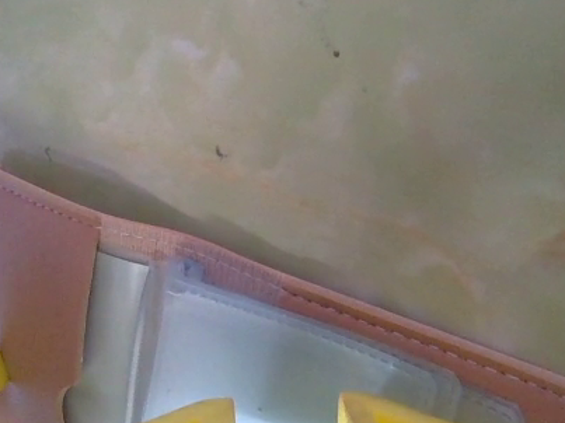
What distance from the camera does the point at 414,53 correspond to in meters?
0.09

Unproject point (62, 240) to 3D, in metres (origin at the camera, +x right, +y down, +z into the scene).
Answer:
(-0.052, 0.007, 0.129)

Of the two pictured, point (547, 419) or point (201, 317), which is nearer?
point (547, 419)

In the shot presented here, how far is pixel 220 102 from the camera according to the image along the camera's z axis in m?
0.10

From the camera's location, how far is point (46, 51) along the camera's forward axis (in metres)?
0.13

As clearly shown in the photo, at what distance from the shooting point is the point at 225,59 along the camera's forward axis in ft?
0.34

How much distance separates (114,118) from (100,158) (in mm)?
11

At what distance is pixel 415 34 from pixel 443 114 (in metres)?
0.01

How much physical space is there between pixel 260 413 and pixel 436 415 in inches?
1.38

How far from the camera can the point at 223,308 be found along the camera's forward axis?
0.354 ft

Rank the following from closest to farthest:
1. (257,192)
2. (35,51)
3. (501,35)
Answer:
(501,35)
(257,192)
(35,51)

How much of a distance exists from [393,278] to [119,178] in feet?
0.21

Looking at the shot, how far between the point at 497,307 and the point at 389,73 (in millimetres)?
41

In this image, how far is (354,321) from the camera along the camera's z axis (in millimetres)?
95

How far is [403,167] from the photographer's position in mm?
89

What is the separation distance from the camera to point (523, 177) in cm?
8.0

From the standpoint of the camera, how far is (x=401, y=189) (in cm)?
9.0

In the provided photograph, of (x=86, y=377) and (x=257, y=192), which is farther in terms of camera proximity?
(x=86, y=377)

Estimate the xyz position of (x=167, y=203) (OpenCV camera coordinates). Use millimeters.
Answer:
(-25, -2, 117)

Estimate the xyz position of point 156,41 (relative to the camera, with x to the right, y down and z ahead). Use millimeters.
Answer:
(-26, -35, 111)

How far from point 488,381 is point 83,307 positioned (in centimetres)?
9.1

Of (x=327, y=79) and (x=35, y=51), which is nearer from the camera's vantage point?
(x=327, y=79)

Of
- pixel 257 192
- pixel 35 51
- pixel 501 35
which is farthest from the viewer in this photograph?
pixel 35 51
